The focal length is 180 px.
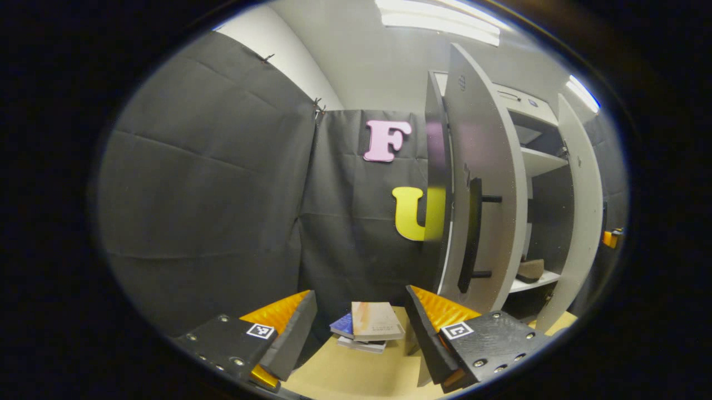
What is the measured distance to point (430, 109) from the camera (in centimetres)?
54.4

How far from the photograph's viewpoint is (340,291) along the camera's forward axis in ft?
3.065

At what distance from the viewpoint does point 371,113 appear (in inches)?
45.27

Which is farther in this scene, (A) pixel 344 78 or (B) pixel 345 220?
(A) pixel 344 78

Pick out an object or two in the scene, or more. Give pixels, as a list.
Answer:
- white cabinet shelf [521, 285]
- shoe cabinet [542, 166]

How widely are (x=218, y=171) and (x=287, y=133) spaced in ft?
1.687

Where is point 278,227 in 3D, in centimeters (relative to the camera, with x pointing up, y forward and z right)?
(-14.9, 83.2, -39.1)

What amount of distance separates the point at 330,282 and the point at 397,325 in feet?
1.805

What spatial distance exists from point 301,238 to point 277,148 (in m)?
0.595

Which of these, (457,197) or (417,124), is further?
(417,124)

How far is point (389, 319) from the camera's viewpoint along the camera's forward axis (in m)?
0.535

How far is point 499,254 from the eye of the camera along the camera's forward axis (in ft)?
0.486

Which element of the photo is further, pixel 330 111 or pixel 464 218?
pixel 330 111

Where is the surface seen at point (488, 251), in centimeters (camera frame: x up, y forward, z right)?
(-7.5, 17.8, 17.4)

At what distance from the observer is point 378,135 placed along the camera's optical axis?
1.101m

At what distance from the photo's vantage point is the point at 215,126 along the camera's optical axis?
47.4 centimetres

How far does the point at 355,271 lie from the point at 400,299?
13.56 inches

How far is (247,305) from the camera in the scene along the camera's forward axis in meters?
0.550
